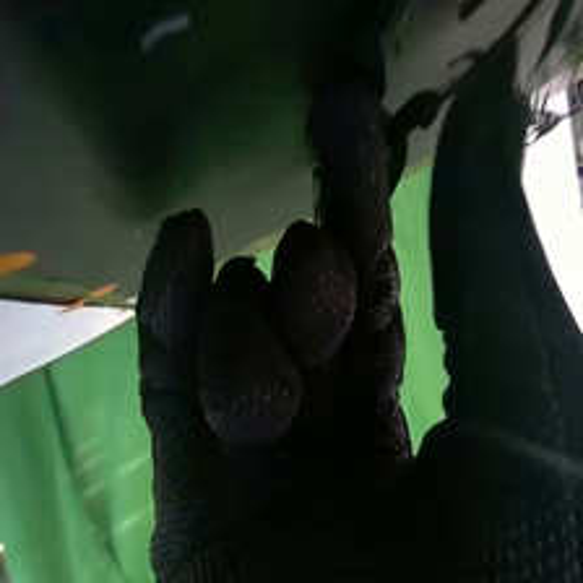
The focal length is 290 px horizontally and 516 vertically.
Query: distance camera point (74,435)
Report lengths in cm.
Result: 107.3
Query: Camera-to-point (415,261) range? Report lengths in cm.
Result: 137.2
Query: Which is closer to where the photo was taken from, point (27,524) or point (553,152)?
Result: point (27,524)
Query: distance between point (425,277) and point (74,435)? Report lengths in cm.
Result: 150.4
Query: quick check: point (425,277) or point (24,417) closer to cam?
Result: point (24,417)
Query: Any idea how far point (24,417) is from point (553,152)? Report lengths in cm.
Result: 384.1
